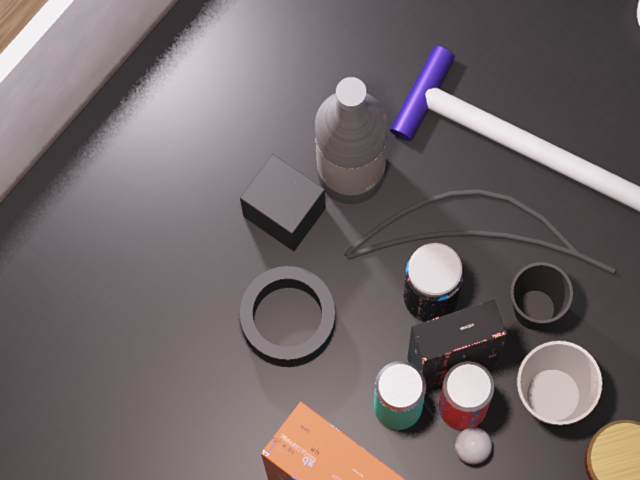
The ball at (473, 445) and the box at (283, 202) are 0.33 m apart.
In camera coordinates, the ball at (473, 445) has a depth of 2.41 m.
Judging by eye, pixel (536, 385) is 2.46 m from the camera.
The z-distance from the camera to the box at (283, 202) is 2.43 m.
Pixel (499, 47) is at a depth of 2.56 m.
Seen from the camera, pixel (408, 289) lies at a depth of 2.39 m.
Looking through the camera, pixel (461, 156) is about 2.53 m away.
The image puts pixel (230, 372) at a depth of 2.47 m.
